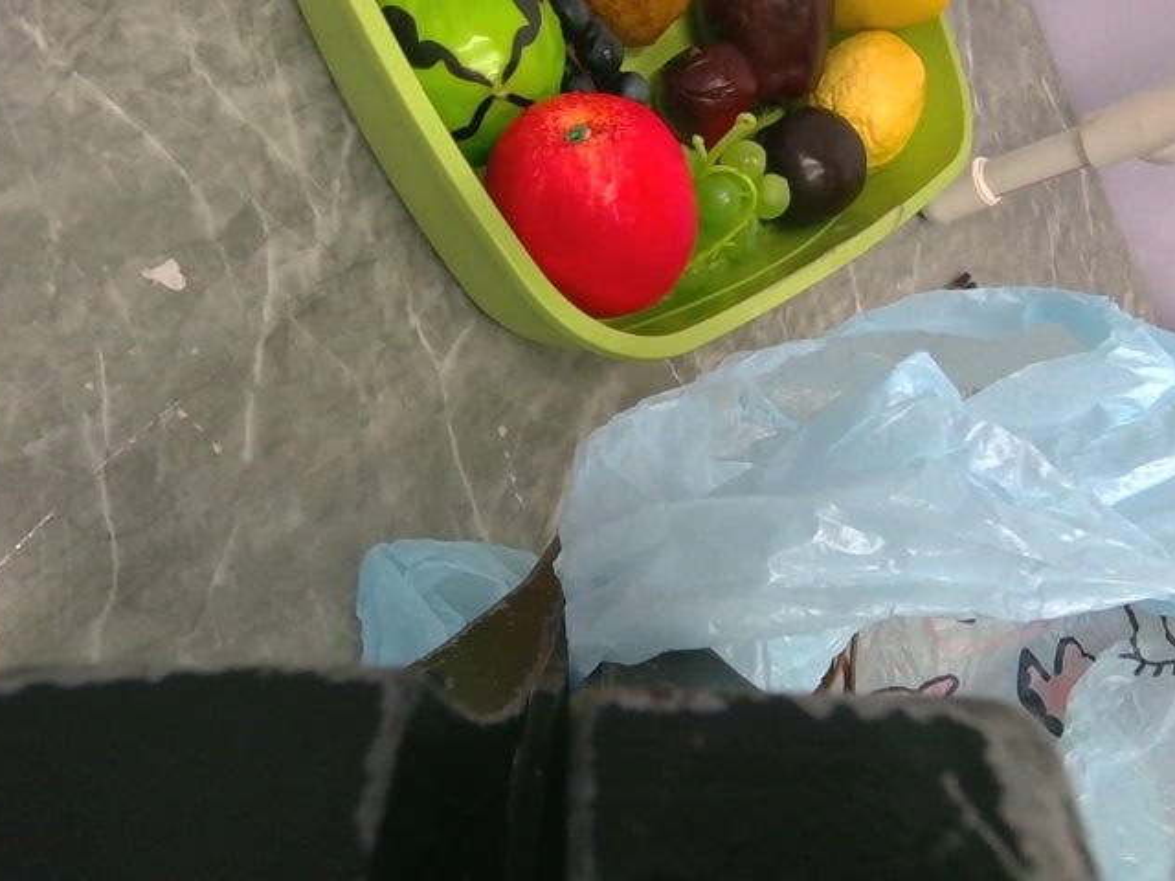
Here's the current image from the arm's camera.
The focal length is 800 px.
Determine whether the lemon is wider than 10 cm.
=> no
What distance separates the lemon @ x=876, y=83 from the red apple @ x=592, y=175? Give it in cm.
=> 25.1 cm
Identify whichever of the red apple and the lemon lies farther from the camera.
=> the lemon
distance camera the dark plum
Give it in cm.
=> 40.9 cm
